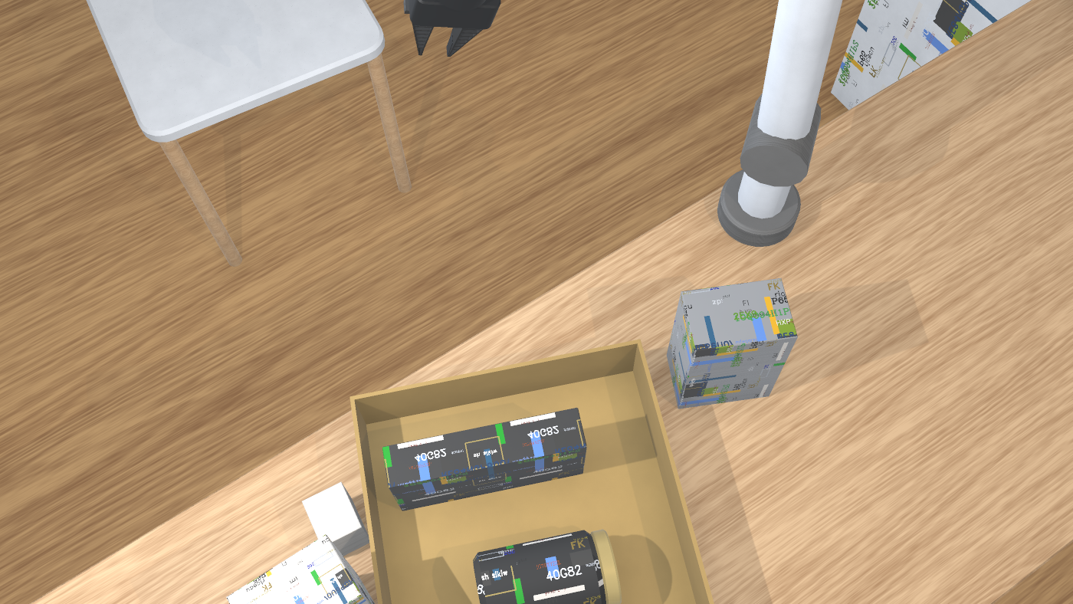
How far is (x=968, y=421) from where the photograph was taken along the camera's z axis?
3.621ft

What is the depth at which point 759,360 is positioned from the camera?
1.024 metres

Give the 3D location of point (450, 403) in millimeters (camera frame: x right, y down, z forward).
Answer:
(-91, 108, 1108)

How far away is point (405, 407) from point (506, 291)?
3.331 feet

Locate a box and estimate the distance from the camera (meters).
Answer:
(730, 343), 0.982 meters

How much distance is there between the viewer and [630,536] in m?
1.052

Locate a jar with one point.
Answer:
(550, 571)

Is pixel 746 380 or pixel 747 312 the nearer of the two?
pixel 747 312

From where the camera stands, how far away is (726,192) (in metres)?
1.196

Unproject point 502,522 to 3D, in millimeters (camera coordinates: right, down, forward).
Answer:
(-35, 224, 1061)

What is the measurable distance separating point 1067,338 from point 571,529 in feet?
1.918

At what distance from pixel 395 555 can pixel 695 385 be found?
13.67 inches

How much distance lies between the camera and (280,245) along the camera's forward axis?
2153 millimetres

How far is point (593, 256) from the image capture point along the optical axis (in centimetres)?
212.8

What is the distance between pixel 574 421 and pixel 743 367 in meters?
0.179

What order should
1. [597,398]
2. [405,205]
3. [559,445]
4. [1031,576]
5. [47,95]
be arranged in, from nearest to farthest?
[559,445] < [597,398] < [1031,576] < [405,205] < [47,95]

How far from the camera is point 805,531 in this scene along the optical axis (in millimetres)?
1054

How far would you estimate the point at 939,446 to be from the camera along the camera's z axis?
1092mm

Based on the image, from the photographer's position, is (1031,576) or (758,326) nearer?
(758,326)
